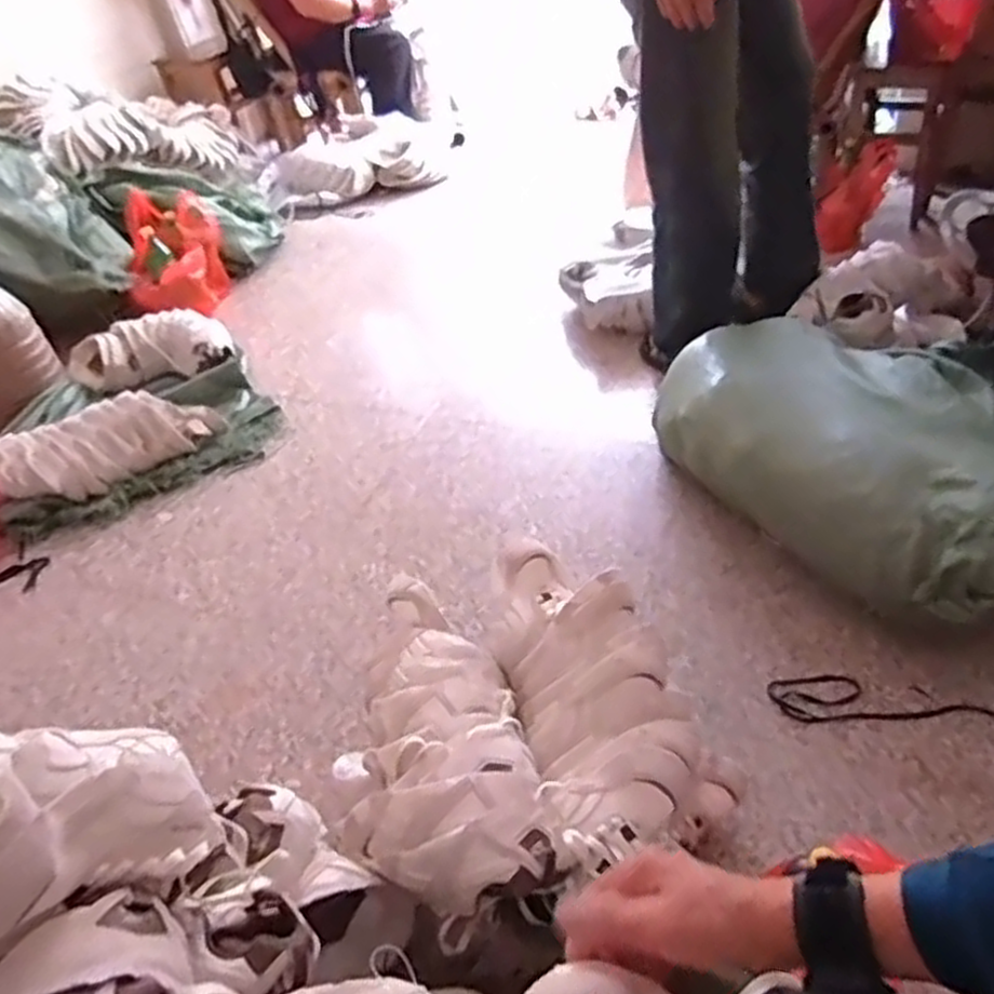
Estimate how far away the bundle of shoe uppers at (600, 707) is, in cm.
88.4
